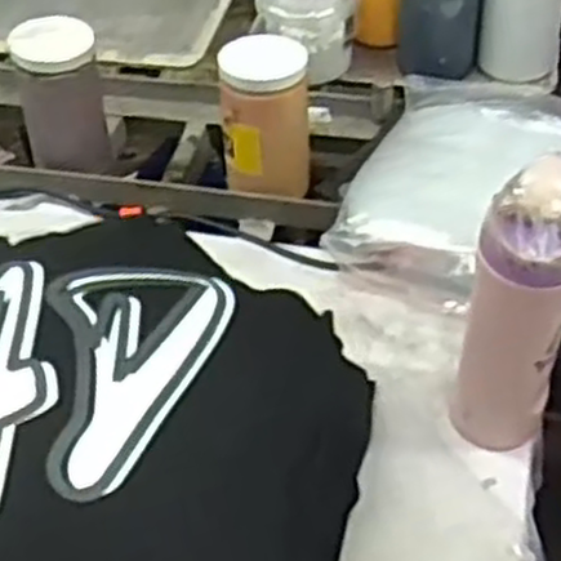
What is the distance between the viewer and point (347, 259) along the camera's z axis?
1012 millimetres

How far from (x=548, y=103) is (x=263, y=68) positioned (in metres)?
0.349

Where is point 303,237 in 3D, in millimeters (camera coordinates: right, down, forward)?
(25, -47, 1091)

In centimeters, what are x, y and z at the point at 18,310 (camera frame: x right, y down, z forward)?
(-19.6, 2.2, 73.1)

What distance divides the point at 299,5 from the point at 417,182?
29.1cm

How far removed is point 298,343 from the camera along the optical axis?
820 millimetres

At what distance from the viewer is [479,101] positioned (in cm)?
118.0

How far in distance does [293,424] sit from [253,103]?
386 mm

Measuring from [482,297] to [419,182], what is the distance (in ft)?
0.835

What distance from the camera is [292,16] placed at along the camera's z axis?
46.21 inches

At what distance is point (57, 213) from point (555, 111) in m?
0.586

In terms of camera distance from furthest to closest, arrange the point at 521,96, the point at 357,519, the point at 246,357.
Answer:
the point at 521,96 > the point at 357,519 > the point at 246,357

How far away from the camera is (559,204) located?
0.706 meters

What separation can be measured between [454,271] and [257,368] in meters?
0.289

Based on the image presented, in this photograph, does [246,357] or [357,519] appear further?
[357,519]

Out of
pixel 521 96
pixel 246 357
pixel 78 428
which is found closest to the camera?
pixel 78 428

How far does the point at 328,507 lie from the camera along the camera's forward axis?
2.584 ft

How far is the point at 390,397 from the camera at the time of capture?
3.044 ft

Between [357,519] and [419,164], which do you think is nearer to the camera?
[357,519]

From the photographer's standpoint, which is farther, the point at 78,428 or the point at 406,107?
the point at 406,107

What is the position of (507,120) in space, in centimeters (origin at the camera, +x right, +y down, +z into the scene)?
(26.1, -18.4, 114.9)

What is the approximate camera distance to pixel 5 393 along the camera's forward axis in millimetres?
669

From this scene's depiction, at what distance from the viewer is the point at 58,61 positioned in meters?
1.068
